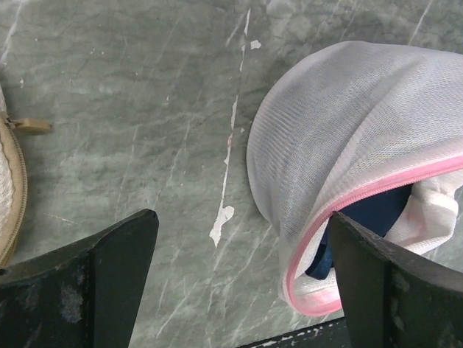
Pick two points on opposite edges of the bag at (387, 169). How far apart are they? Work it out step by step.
Real size ~ 15.6 cm
Endpoints: (314, 54), (436, 246)
Apparent size = sqrt((436 - 314)**2 + (246 - 54)**2) = 227 px
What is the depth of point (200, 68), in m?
0.208
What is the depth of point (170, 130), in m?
0.208
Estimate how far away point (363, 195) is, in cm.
14.8
